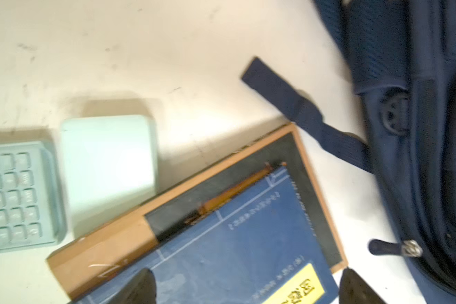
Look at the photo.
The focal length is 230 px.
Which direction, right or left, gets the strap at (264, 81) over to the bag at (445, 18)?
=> right
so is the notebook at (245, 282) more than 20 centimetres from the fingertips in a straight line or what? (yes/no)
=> no
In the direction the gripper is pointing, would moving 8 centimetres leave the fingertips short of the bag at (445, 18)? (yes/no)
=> yes
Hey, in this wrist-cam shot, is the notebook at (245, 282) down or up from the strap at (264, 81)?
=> down
